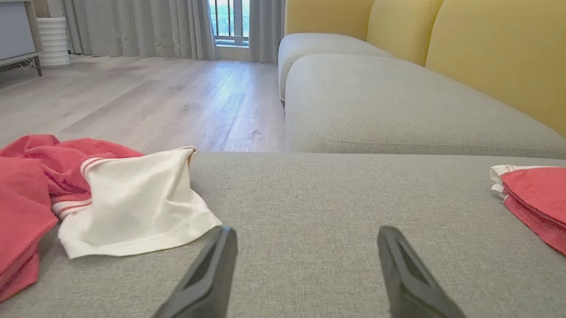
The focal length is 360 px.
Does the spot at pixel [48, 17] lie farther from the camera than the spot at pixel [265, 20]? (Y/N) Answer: N
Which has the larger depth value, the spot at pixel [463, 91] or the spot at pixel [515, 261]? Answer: the spot at pixel [463, 91]
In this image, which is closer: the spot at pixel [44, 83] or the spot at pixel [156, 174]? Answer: the spot at pixel [156, 174]
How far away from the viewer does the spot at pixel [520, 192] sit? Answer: 30.6cm
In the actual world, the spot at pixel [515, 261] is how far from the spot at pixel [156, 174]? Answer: 28.3cm
